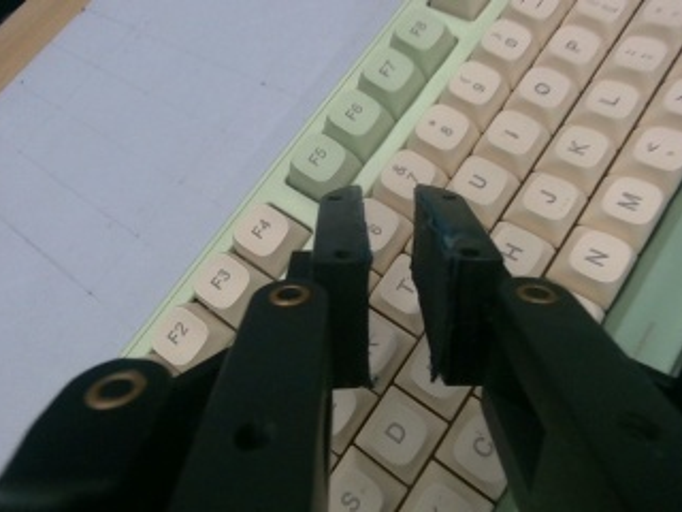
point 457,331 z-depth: 3.3 inches.
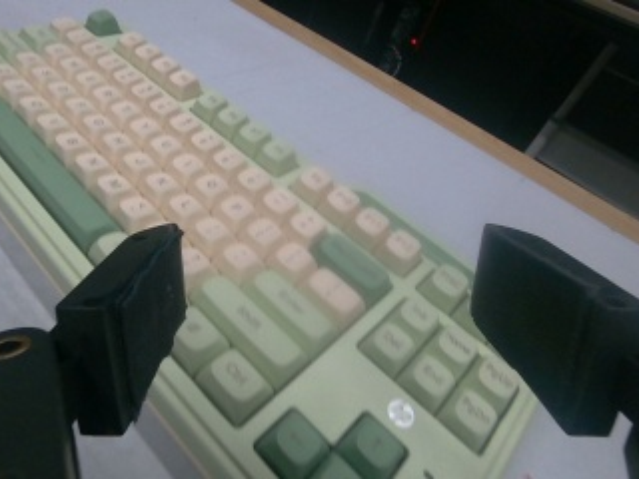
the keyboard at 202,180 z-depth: 8.3 inches.
